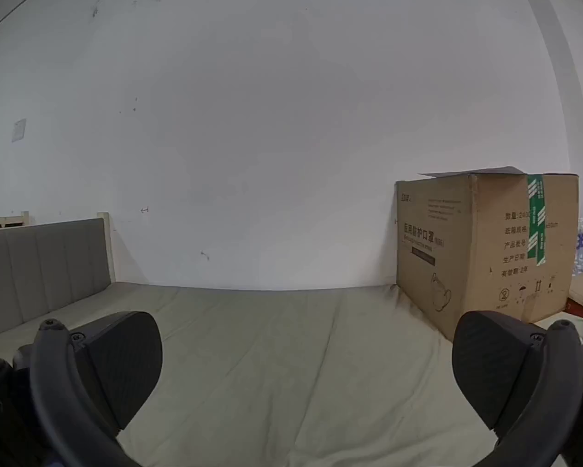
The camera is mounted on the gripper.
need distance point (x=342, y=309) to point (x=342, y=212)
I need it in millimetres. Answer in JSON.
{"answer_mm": 443}
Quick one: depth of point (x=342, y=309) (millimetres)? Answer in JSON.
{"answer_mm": 992}
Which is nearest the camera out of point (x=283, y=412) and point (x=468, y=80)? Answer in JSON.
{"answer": "point (x=283, y=412)"}
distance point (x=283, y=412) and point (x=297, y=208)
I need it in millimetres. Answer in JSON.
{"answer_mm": 872}
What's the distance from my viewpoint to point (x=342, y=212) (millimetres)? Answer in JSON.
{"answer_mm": 1188}
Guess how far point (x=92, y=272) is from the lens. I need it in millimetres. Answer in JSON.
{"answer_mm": 1080}
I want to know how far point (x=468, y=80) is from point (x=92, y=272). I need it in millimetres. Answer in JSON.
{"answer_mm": 2220}
